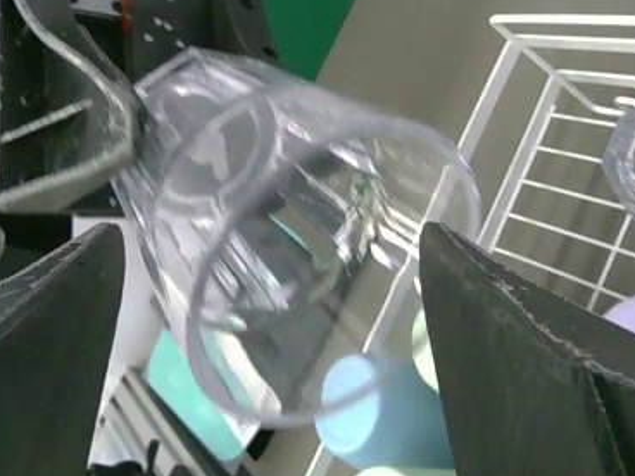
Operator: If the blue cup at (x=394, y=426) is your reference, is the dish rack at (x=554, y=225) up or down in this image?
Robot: up
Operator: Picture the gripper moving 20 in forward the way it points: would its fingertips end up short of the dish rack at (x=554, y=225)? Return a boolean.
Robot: false
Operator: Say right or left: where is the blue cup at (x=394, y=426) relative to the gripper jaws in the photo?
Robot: right
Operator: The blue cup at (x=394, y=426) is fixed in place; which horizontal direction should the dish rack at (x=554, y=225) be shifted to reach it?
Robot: left
